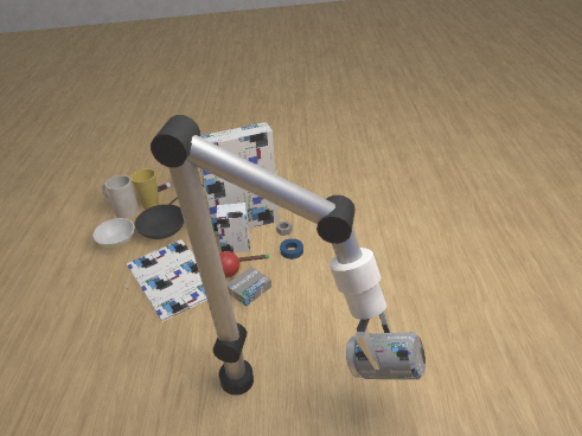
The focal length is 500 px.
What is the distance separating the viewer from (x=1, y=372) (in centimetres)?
104.7

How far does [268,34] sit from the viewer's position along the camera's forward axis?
2803 millimetres

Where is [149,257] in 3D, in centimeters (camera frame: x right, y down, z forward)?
(-38.8, 10.8, 132.6)

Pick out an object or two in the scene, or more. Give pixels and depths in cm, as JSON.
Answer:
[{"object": "jar", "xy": [391, 357], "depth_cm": 82.9}, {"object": "bowl", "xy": [159, 222], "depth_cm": 145.9}, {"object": "book", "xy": [170, 280], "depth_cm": 125.4}]

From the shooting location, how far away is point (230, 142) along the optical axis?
124.6 cm

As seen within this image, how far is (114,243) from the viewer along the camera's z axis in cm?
133.0

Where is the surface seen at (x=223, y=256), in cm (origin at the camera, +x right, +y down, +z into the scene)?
(-17.2, 9.7, 123.9)

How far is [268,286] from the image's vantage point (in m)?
1.224

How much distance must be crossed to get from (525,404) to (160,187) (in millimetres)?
1145

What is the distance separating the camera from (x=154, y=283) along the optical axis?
124.5cm

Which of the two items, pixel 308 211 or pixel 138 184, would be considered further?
pixel 138 184

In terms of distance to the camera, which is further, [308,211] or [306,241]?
[306,241]

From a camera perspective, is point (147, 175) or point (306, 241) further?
point (147, 175)

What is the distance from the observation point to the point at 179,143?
0.652 m

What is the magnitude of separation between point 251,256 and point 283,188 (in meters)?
0.605

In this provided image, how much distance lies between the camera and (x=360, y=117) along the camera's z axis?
1.936 metres

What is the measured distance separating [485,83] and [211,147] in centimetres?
173.6

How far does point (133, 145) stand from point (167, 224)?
56.5cm
